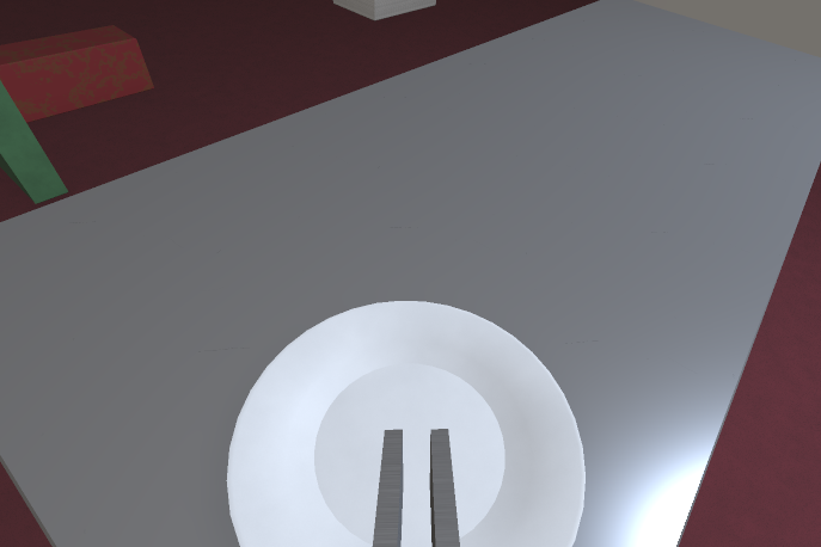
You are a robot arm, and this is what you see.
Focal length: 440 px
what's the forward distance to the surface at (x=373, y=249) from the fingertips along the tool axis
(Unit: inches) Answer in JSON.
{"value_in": 13.0}
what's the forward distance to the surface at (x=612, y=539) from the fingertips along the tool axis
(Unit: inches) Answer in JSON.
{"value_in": 4.1}
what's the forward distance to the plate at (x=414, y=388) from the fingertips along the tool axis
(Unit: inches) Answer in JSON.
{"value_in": 7.4}
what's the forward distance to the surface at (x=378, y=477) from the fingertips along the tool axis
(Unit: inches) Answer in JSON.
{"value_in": 5.1}
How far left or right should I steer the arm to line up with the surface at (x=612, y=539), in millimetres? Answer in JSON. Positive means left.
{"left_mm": -123}
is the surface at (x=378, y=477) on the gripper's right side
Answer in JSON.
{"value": false}
